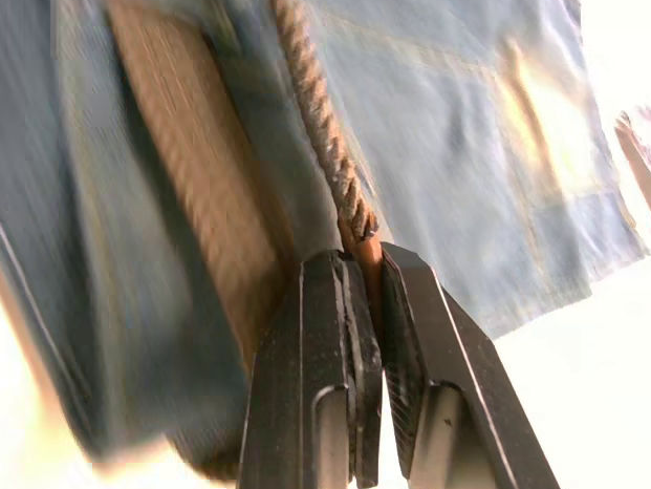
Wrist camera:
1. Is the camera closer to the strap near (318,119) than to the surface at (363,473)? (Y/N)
N
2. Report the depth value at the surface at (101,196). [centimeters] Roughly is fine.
Approximately 9cm
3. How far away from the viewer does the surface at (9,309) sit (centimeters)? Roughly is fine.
Approximately 8cm
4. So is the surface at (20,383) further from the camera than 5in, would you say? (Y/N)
N
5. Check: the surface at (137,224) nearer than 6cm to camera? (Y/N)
N
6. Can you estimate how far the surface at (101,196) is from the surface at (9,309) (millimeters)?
Approximately 29mm
